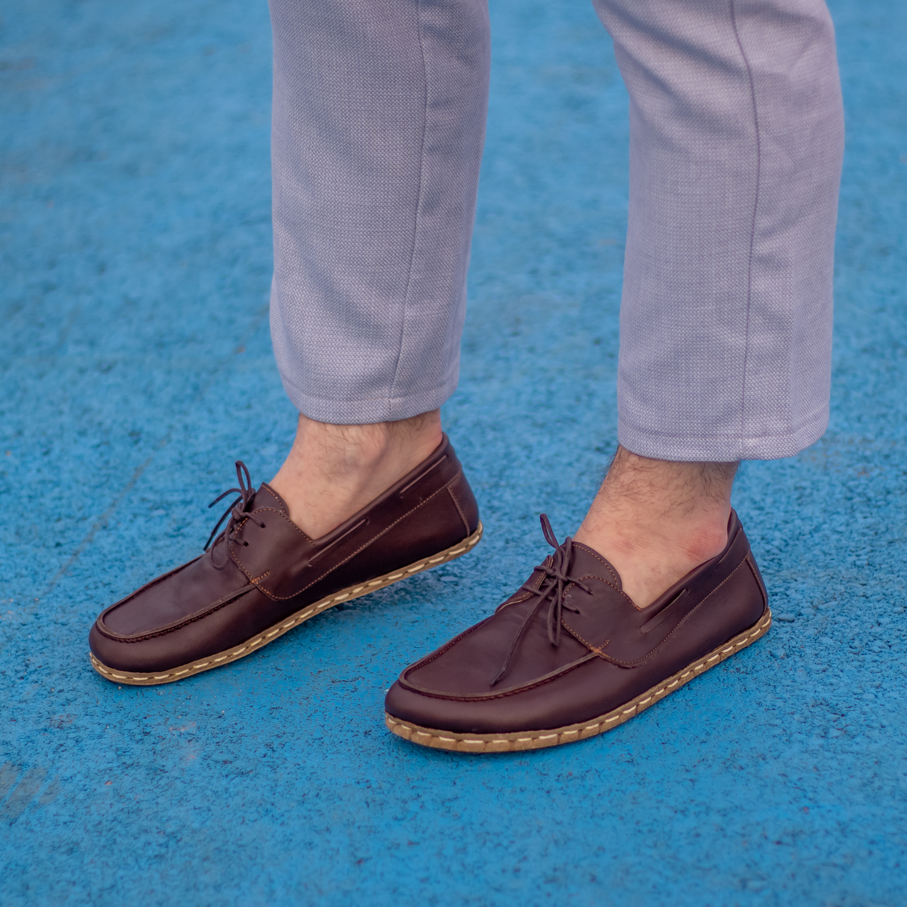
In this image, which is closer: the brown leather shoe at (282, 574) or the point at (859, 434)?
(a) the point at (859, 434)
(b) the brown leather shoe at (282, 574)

(b)

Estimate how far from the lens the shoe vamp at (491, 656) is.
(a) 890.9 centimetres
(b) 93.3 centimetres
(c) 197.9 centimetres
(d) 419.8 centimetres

(b)

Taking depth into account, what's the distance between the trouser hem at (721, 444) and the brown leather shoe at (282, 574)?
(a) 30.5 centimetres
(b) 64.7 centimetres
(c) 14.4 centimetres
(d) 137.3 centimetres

(a)

